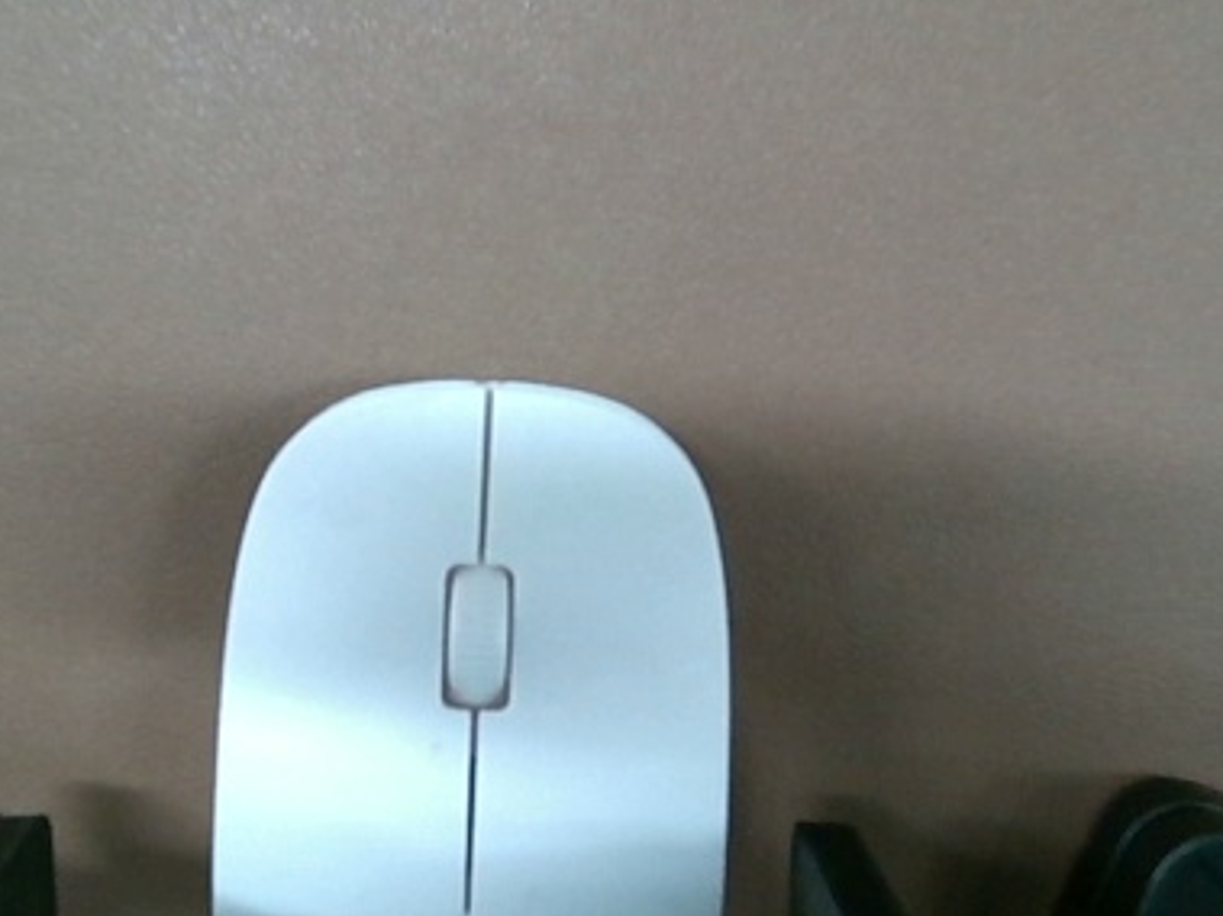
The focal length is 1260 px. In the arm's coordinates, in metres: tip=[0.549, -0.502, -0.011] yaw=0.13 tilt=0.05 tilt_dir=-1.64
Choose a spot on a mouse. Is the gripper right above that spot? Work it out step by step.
Mouse: pixel (469, 720)
Spot straight below the gripper: (425, 851)
Offset right in the image: about 0.006 m
Offset up in the image: about 0.026 m
Image right, in the arm's axes = (cos(yaw), sin(yaw)) = (cos(0.13), sin(0.13)) = (0.992, 0.130)
Image up, in the arm's axes = (-sin(yaw), cos(yaw)) = (-0.130, 0.992)
Move = offset right * image right + offset up * image up = 0.006 * (0.992, 0.130) + 0.026 * (-0.130, 0.992) = (0.003, 0.027) m
Goal = tip + move = (0.549, -0.502) + (0.003, 0.027) = (0.552, -0.475) m
Length of the move = sqrt(0.003^2 + 0.027^2) = 0.027 m
Lined up (within 0.02 m)? 0.027 >= 0.02, so no
